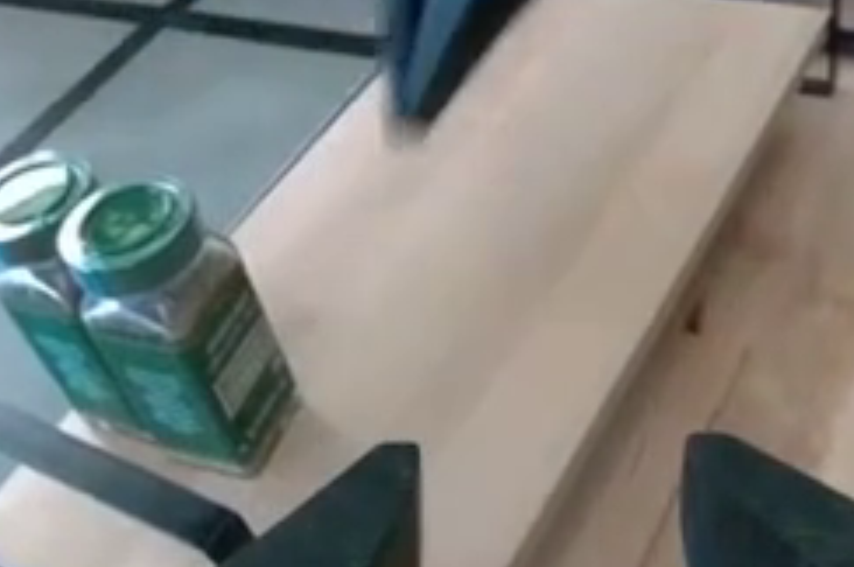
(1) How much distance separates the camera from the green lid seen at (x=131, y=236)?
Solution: roughly 34.8 cm
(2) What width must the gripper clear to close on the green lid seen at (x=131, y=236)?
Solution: roughly 4.3 cm
